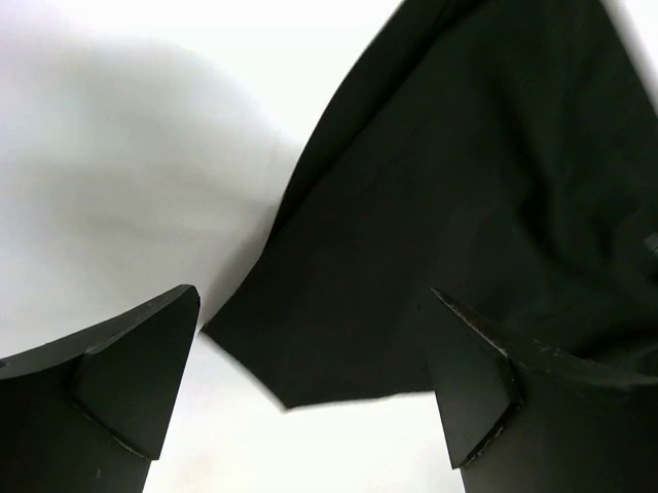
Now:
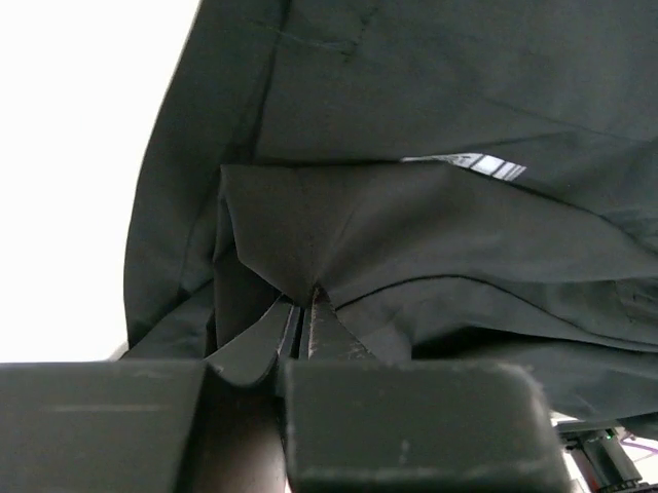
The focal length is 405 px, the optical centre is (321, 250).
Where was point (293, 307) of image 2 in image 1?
on the gripper
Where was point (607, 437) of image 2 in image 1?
out of view
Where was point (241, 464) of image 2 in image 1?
on the gripper
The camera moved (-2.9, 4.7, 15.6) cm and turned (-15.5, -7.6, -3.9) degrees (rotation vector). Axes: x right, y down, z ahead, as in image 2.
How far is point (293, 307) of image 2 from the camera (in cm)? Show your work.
In image 1: it moves with the camera, so can't triangulate
Depth by eye ≈ 11.8 cm
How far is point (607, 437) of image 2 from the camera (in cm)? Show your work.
In image 1: out of view, so can't triangulate
Depth by eye ≈ 50.8 cm
